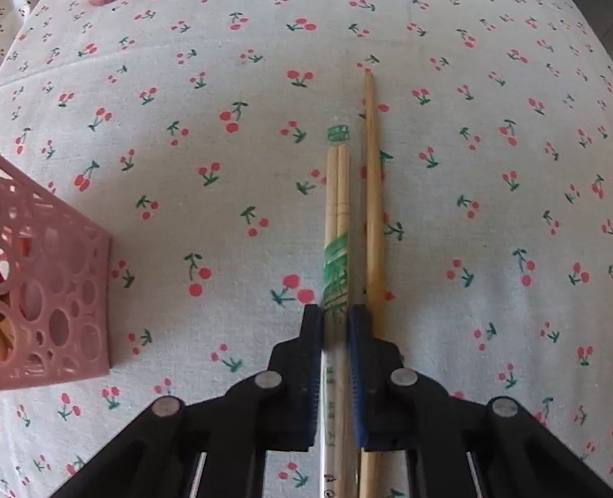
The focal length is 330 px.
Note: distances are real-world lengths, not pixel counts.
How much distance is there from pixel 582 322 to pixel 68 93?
330 mm

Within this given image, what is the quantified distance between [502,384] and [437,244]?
0.238ft

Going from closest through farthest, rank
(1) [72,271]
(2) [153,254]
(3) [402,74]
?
(1) [72,271] < (2) [153,254] < (3) [402,74]

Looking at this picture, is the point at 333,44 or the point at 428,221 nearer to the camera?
the point at 428,221

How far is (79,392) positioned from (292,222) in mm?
132

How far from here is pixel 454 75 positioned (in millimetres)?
159

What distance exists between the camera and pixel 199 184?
14.2cm

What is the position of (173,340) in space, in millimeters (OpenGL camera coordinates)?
(-56, -38, -127)

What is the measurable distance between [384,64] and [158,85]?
0.415 ft

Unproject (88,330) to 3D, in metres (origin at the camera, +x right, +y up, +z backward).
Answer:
(-0.091, -0.034, -0.113)

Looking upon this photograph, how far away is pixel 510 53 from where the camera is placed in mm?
166

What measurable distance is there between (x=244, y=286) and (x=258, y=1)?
0.586ft

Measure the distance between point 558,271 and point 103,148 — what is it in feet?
0.806

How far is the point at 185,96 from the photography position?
0.152 metres

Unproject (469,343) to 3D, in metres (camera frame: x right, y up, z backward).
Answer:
(0.069, -0.042, -0.126)

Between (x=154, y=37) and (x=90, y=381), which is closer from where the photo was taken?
(x=90, y=381)

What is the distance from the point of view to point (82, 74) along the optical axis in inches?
6.17

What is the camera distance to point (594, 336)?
0.404 feet

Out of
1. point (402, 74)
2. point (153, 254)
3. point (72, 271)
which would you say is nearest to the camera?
point (72, 271)

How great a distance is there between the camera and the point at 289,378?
0.080 meters

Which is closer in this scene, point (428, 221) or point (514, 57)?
point (428, 221)

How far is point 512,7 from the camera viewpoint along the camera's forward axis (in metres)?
0.179

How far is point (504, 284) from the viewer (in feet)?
0.432
